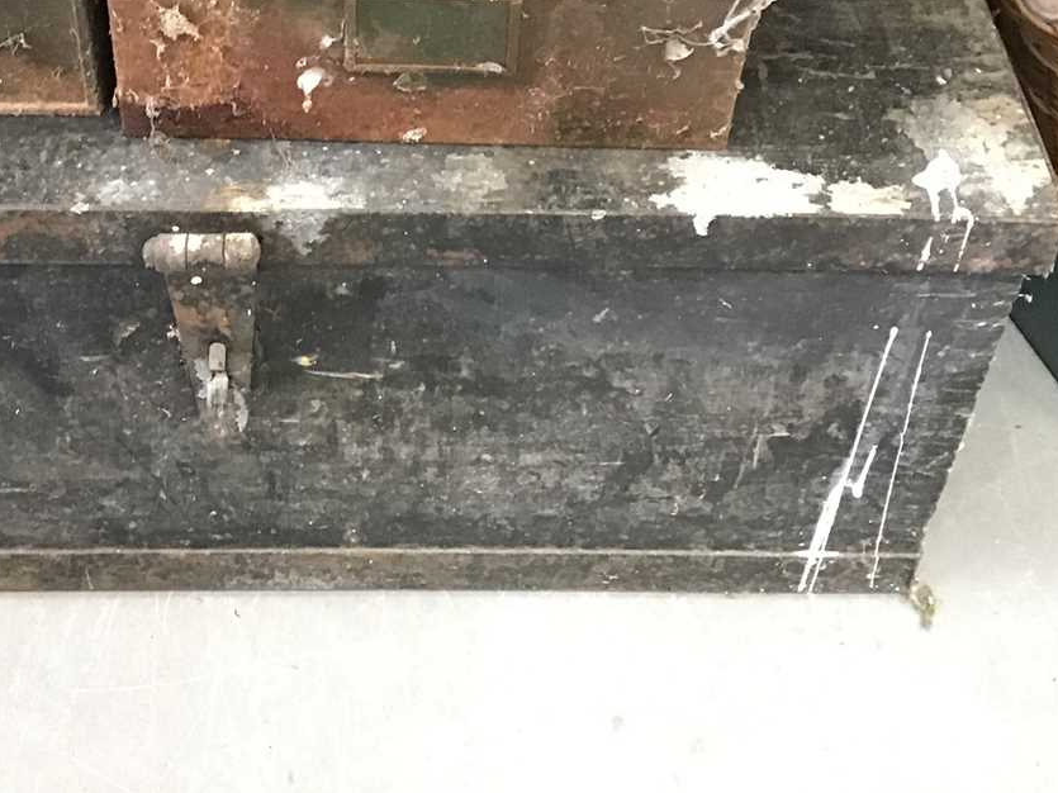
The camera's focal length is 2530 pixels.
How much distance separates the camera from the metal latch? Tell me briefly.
Roughly 113.9 centimetres.
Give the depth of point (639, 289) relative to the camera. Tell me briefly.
115.8 centimetres or so.
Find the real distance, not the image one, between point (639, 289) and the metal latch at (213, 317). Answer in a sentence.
My estimate is 19.5 centimetres.
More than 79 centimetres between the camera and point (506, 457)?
yes
